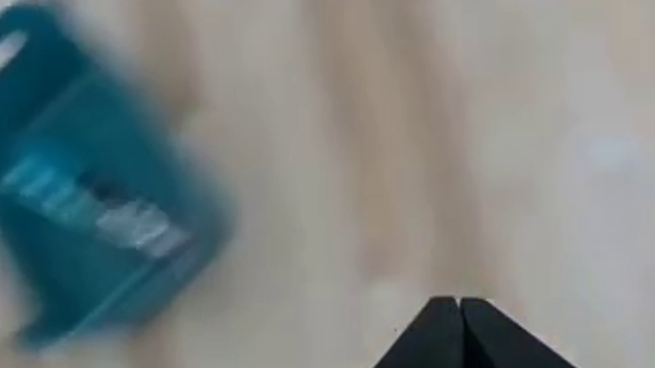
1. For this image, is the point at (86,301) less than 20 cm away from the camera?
no
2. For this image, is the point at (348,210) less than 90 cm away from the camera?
yes
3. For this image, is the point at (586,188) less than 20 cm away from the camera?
no
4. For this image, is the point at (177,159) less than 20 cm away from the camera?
no
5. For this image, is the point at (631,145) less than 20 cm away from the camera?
no
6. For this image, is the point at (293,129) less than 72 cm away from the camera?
yes
